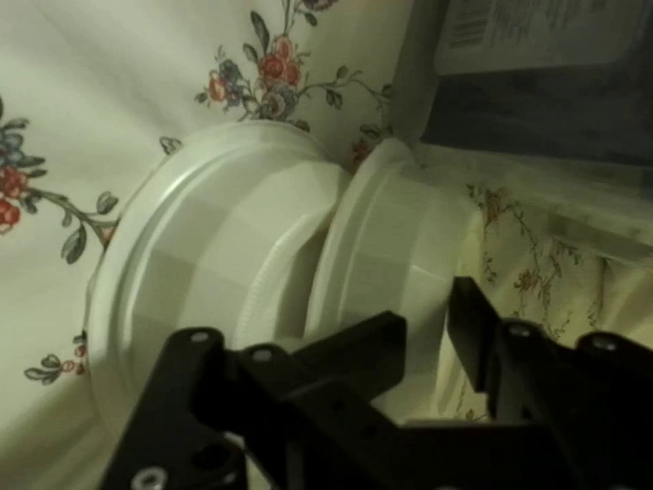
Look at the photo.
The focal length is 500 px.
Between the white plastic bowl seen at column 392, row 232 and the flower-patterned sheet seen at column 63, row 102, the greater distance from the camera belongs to the white plastic bowl.
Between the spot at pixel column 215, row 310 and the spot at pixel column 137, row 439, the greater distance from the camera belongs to the spot at pixel column 215, row 310.
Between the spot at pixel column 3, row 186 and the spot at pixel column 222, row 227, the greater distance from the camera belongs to the spot at pixel column 222, row 227.
